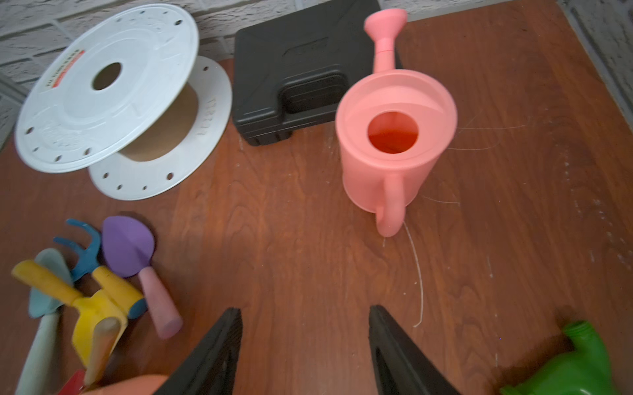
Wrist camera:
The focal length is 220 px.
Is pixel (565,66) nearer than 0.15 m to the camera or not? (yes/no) no
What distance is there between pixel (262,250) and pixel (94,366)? about 22.4 cm
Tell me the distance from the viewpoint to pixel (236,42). about 34.6 cm
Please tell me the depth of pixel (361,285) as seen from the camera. about 25.3 cm
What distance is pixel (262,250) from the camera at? about 29.4 cm
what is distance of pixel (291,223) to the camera about 29.7 cm
